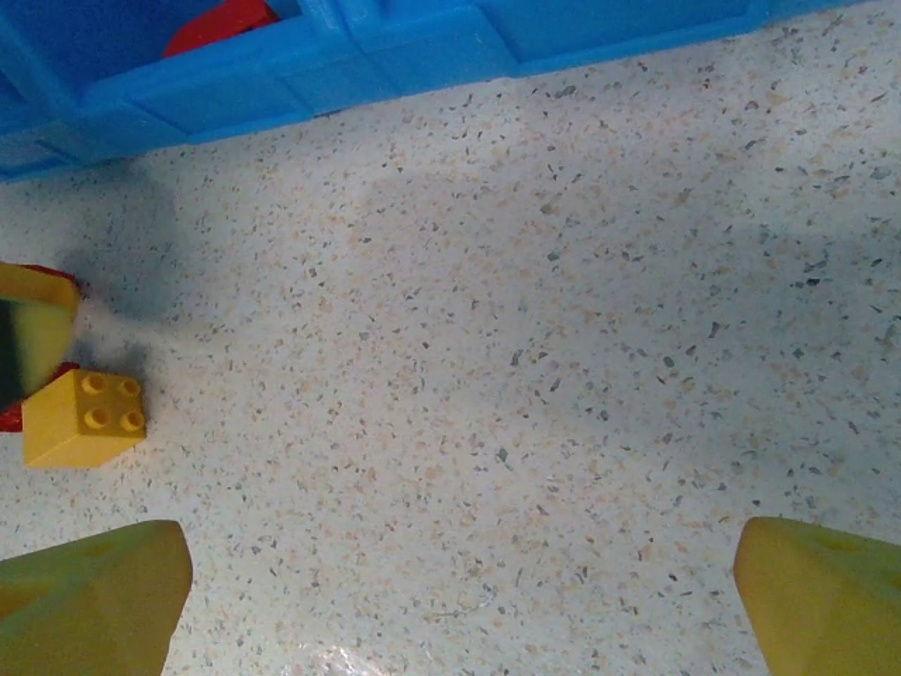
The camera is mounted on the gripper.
In this wrist-cam shot, is the square yellow lego at (79, 421) on the left or the right side of the fingers? left
How far must you still advance to be level with the square yellow lego at (79, 421) in mm? Digits only. 125
